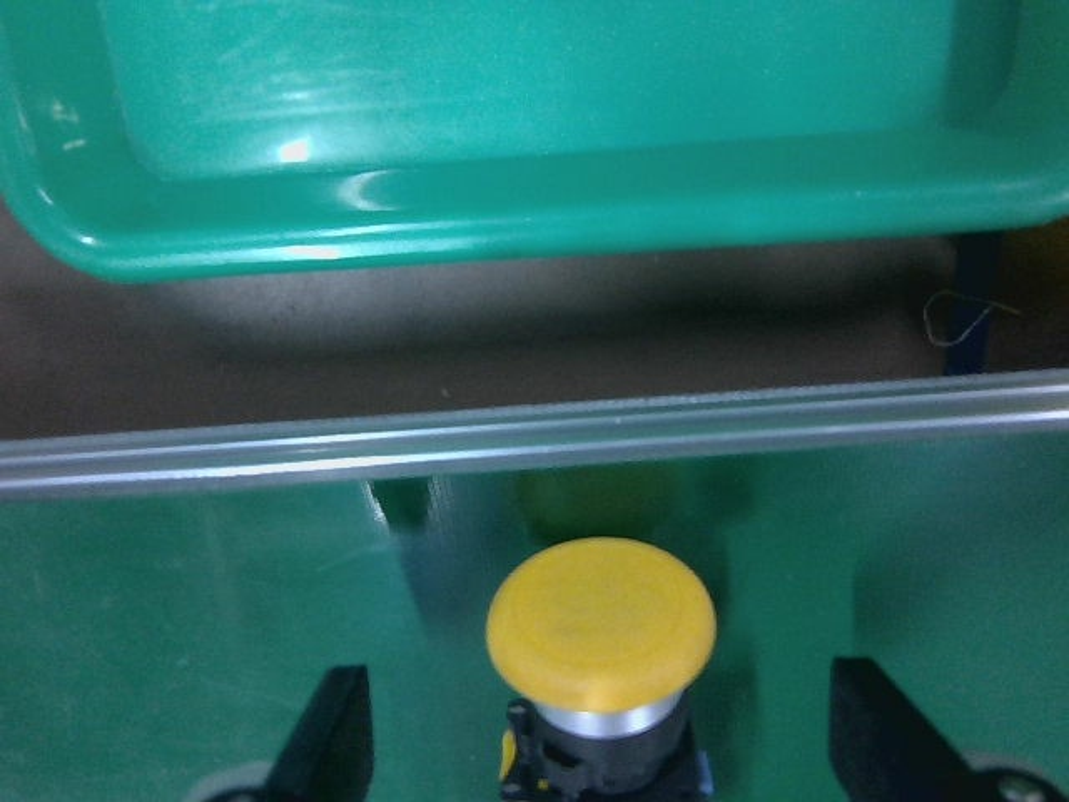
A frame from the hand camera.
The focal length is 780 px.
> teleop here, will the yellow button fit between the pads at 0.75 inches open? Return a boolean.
False
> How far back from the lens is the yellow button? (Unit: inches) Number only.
5.3
